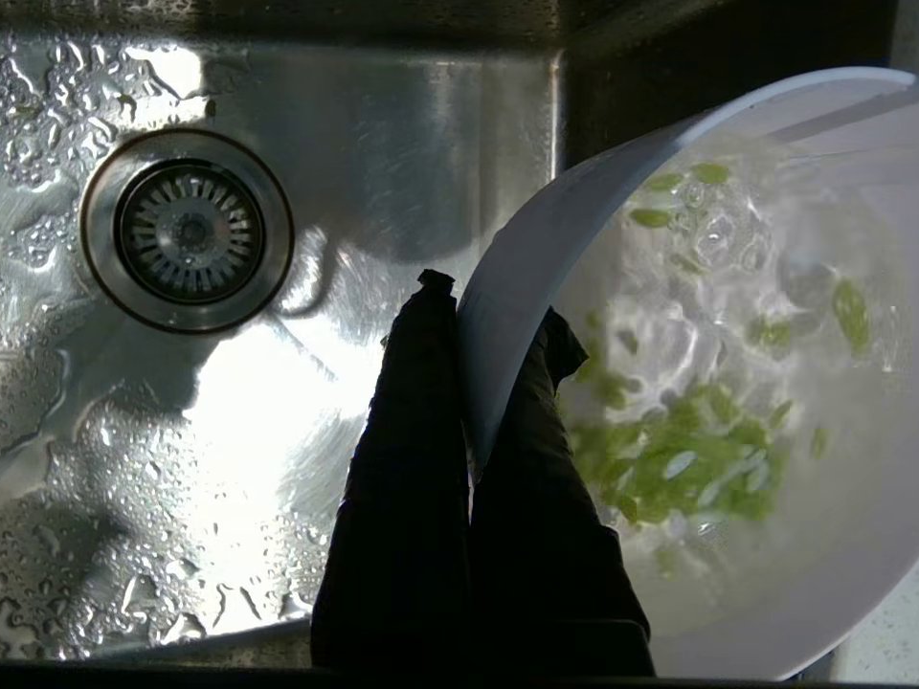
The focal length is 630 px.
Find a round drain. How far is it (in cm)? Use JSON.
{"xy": [185, 216], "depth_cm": 36.2}
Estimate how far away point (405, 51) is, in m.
0.370
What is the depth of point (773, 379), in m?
0.162
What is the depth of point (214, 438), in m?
0.397
